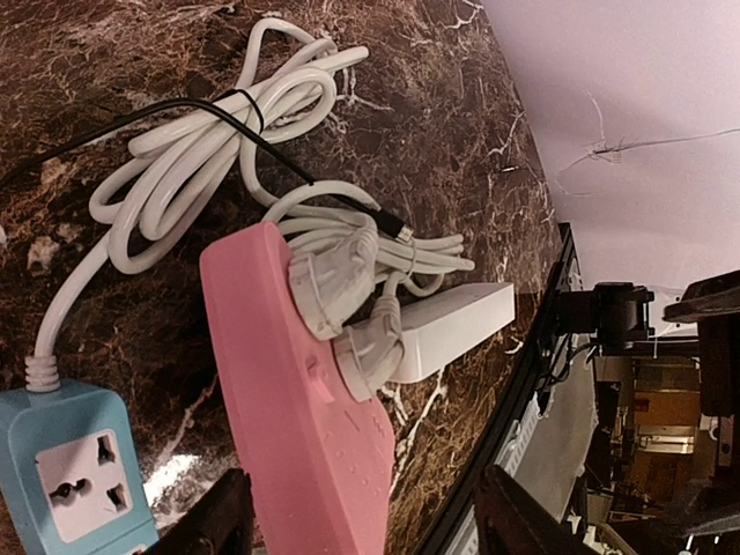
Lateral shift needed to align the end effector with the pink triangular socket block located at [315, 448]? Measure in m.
From here, 0.016 metres to the left.
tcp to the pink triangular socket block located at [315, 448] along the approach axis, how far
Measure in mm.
20 millimetres or so.
